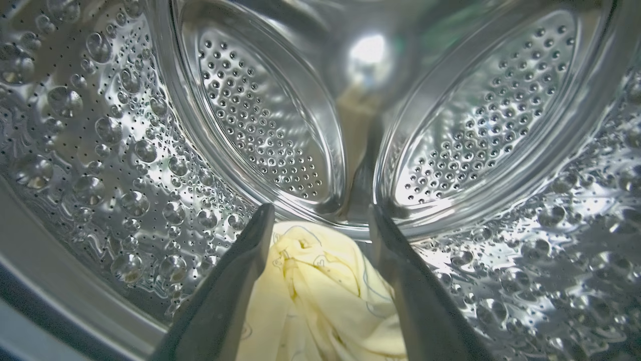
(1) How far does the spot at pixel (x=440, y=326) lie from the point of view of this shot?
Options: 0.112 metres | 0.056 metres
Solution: 0.056 metres
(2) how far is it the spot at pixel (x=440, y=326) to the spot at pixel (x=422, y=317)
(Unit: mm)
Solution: 4 millimetres
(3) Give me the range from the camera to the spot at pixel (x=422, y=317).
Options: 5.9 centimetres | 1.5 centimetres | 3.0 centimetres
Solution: 5.9 centimetres
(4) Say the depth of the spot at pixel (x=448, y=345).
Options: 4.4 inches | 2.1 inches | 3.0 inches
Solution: 2.1 inches
